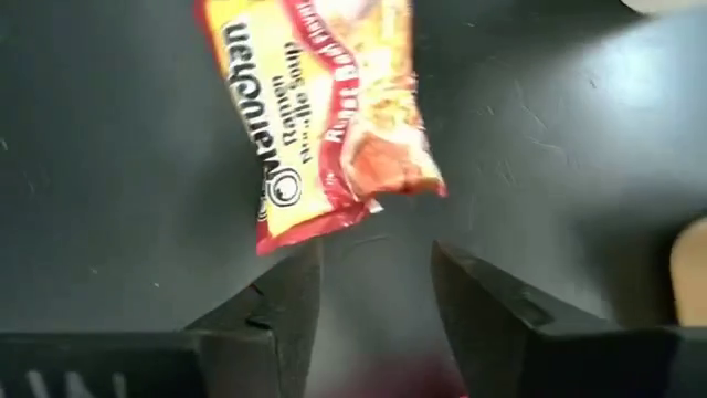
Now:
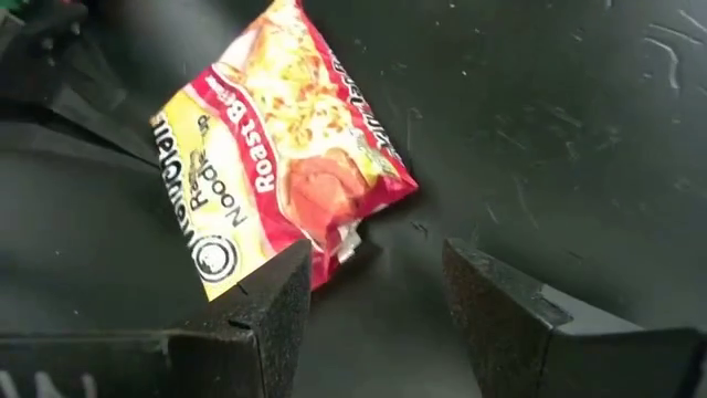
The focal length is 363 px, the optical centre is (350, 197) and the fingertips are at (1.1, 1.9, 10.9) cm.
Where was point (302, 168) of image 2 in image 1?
[377, 145]
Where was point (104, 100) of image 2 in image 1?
out of view
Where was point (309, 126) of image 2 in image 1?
[393, 114]
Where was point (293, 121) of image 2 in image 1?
[379, 100]
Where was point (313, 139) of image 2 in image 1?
[394, 127]
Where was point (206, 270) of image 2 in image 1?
[277, 195]
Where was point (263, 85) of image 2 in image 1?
[373, 62]
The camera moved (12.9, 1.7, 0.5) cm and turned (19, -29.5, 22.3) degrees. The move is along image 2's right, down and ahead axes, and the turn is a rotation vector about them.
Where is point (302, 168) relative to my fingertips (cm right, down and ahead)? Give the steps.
In image 1: (377, 145)
Lens distortion: small
Without the rotation = (377, 145) rotated by (-19, 29.5, -22.3) degrees = (587, 218)
Shift in x = 587 - 302 = 285 px
Pixels from centre = 587 - 350 = 237 px
Depth = (focal length · move right - pixels from centre · move ahead) / shift = (363 · 12.9 - 237 · 0.5) / 285 = (4682.7 - 118.5) / 285 = 4564.2 / 285 = 16.0 cm
Right of the camera = (x - centre x) · depth / focal length = (302 - 350) · 16.0 / 363 = -2.1 cm
Down from the camera = (y - centre y) · depth / focal length = (168 - 197) · 16.0 / 363 = -1.3 cm
From the fingertips = (right, down, depth) - fingertips = (-2.1, -1.3, 16.0) - (1.1, 1.9, 10.9) = (-3.2, -3.2, 5.1) cm
Between the fingers? no
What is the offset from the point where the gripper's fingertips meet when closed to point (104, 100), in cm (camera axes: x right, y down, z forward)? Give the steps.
In image 1: out of view, so can't triangulate
Depth ≈ 17.3 cm
Right of the camera ≈ -11.9 cm
Down from the camera ≈ -4.7 cm
From the fingertips = (right, down, depth) - fingertips = (-11.9, -4.7, 17.3) - (1.1, 1.9, 10.9) = (-13.0, -6.6, 6.4) cm
Between the fingers? no
